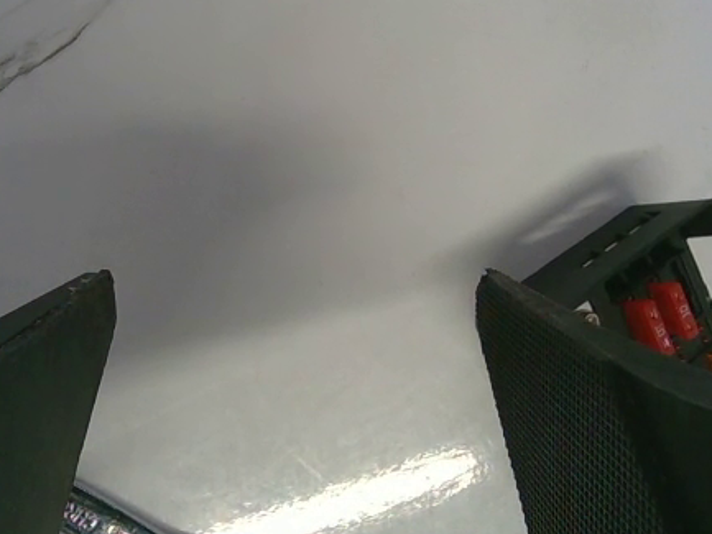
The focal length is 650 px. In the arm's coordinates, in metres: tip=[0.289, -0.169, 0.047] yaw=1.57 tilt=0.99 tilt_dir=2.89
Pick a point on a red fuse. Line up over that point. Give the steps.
Red fuse: at (668, 294)
Spot straight below the gripper: (222, 273)
Gap right in the picture ≈ 0.135 m
Gap up in the picture ≈ -0.008 m
Picture right, in the arm's axes = (cos(yaw), sin(yaw)) = (cos(1.57), sin(1.57)) = (0.001, 1.000)
Picture up, in the arm's axes = (-sin(yaw), cos(yaw)) = (-1.000, 0.001)
Move = gap right * picture right + gap up * picture up = 0.135 * (0.001, 1.000) + (-0.008) * (-1.000, 0.001) = (0.008, 0.135) m
Goal = tip + move = (0.289, -0.169) + (0.008, 0.135) = (0.297, -0.034) m
Length of the move = sqrt(0.008^2 + 0.135^2) = 0.135 m
Lined up to begin with (within 0.02 m)? 0.135 >= 0.02, so no
